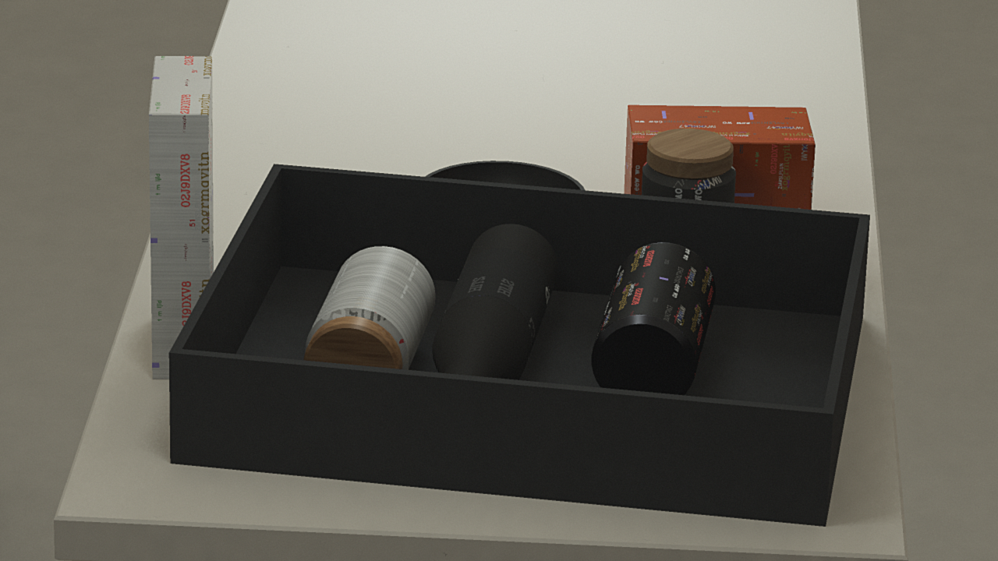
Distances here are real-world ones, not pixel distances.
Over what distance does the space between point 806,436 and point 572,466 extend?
142 mm

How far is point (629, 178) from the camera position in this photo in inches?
105.72

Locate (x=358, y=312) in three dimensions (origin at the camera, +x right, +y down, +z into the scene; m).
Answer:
(-0.087, 0.020, 2.417)

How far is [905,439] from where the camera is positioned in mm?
4279

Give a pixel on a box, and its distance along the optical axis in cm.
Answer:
(179, 196), 242.3 cm

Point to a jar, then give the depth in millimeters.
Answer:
(373,311), 2418 millimeters

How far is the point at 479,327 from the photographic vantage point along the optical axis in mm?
2422

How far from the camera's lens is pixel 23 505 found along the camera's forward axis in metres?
4.09

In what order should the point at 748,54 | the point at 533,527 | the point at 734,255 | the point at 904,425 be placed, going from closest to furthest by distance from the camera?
the point at 533,527, the point at 734,255, the point at 748,54, the point at 904,425

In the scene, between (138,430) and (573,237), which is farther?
(573,237)

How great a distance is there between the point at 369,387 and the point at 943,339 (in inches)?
89.27

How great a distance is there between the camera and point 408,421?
2332 mm

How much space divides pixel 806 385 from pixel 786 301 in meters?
0.11

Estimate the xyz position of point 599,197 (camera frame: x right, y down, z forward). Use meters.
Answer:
(0.067, -0.055, 2.574)

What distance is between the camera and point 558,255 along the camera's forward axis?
102.21 inches

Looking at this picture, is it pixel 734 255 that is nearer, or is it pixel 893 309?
pixel 734 255

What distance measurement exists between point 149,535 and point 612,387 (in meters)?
0.32

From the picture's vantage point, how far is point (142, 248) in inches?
184.85

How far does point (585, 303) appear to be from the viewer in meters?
2.59
